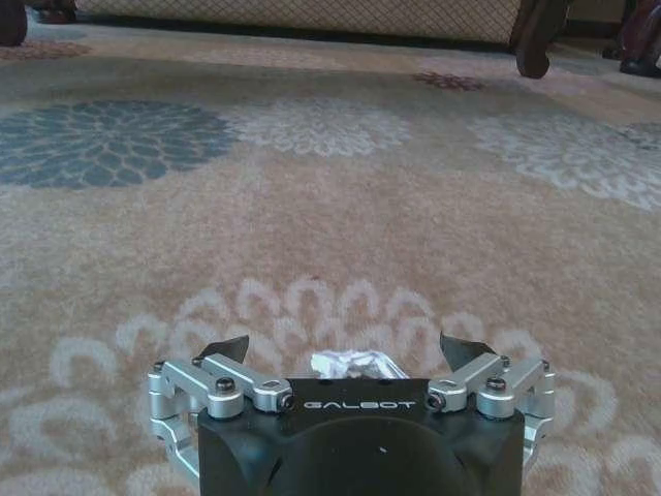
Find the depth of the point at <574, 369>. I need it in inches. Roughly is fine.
That's 11 inches.
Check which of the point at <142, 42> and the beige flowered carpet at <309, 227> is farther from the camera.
I'd go with the point at <142, 42>.
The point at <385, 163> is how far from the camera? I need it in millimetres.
Maybe 581 millimetres.
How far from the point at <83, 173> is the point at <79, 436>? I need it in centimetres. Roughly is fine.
About 37 centimetres apart.
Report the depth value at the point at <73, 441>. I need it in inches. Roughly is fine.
Roughly 9 inches from the viewpoint.
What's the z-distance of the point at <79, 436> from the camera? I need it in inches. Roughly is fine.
Maybe 9 inches.
